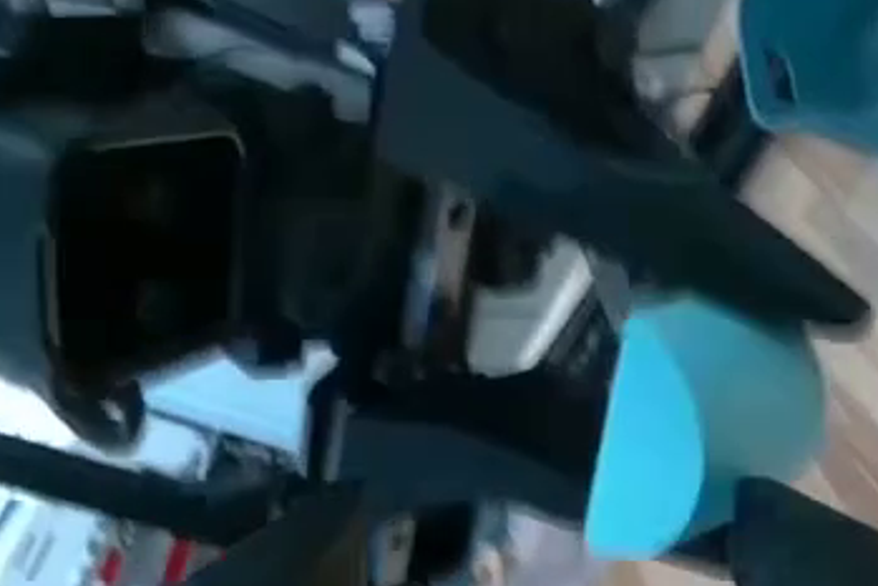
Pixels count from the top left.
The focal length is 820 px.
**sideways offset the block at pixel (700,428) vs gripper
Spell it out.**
right: two centimetres

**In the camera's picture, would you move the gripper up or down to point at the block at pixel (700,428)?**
up

